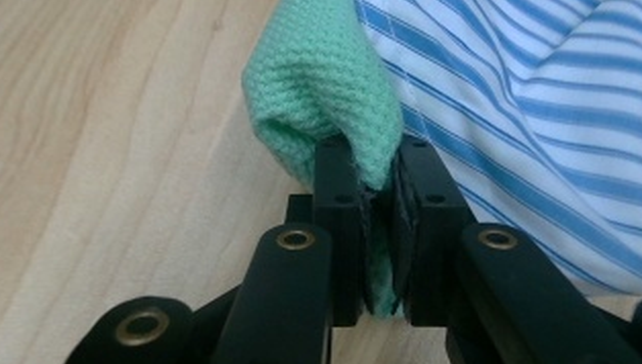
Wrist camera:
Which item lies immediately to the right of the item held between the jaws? A blue and white striped cloth lies immediately to the right of the held item.
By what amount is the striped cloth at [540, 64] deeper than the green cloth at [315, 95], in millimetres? It's 25 millimeters deeper.
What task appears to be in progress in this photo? The gripper appears to be grasping a green cloth, possibly in order to move or fold it.
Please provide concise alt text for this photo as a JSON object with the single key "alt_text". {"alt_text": "A black gripper pinching a mint-green textured cloth beside a blue and white striped cloth on a light wooden surface."}
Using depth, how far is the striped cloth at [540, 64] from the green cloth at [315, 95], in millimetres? That's roughly 73 millimeters.
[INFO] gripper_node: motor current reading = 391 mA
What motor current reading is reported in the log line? The reported motor current reading is 391 mA.
